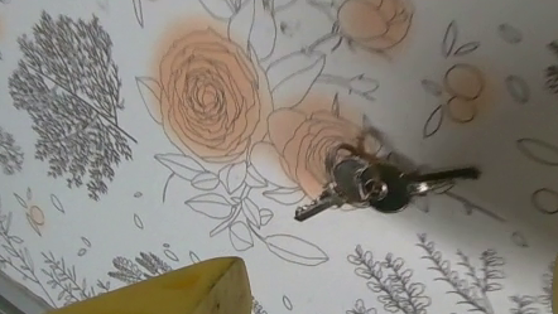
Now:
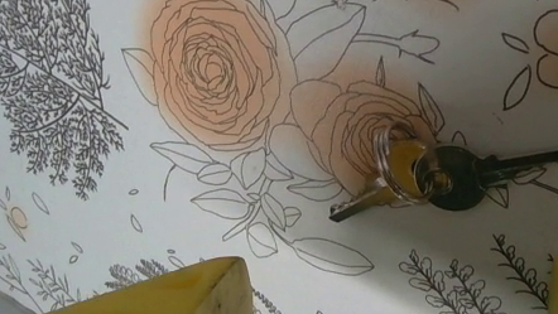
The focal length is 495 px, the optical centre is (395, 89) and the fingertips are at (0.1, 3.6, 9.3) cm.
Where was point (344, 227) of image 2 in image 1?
[305, 226]
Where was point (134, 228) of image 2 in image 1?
[136, 226]
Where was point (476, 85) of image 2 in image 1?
[404, 117]
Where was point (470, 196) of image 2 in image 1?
[399, 202]
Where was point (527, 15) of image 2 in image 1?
[439, 68]
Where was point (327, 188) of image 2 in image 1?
[293, 194]
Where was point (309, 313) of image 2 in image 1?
[277, 298]
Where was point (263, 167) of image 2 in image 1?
[244, 176]
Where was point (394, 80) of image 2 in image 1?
[345, 111]
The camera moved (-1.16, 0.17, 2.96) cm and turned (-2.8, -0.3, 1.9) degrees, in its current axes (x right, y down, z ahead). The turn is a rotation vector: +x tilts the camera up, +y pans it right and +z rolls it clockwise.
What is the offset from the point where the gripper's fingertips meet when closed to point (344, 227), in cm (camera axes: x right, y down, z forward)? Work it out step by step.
In image 1: (305, 226)
Lens distortion: small
With the camera's turn undone = (305, 226) rotated by (2.8, 0.3, -1.9) degrees = (313, 203)
Disparity in x = 313 - 344 = -31 px
Pixels from centre = 313 - 395 = -82 px
Depth = (focal length × move right - pixels from centre × move ahead) / disparity = (495 × (-1.16) - (-82) × 2.96) / (-31) = (-574.2 - (-242.72)) / (-31) = -331.48 / (-31) = 10.7 cm
Right of the camera = (x - centre x) × depth / focal length = (344 - 395) × 10.7 / 495 = -1.1 cm
Down from the camera = (y - centre y) × depth / focal length = (227 - 89) × 10.7 / 495 = 3.0 cm
Offset = (right, down, depth) - fingertips = (-1.1, 3.0, 10.7) - (0.1, 3.6, 9.3) = (-1.2, -0.6, 1.4) cm
Between the fingers? maybe
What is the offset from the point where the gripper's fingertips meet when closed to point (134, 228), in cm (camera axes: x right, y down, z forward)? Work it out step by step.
In image 1: (136, 226)
Lens distortion: small
With the camera's turn undone = (136, 226) rotated by (2.8, 0.3, -1.9) degrees = (147, 208)
Disparity in y = 208 - 228 = -20 px
Pixels from centre = 208 - 89 = 119 px
Depth = (focal length × move down - pixels from centre × move ahead) / disparity = (495 × 0.17 - 119 × 2.96) / (-20) = (84.15 - 352.24) / (-20) = -268.09 / (-20) = 13.4 cm
Right of the camera = (x - centre x) × depth / focal length = (134 - 395) × 13.4 / 495 = -7.1 cm
Down from the camera = (y - centre y) × depth / focal length = (228 - 89) × 13.4 / 495 = 3.8 cm
Offset = (right, down, depth) - fingertips = (-7.1, 3.8, 13.4) - (0.1, 3.6, 9.3) = (-7.2, 0.2, 4.1) cm
Between the fingers? no
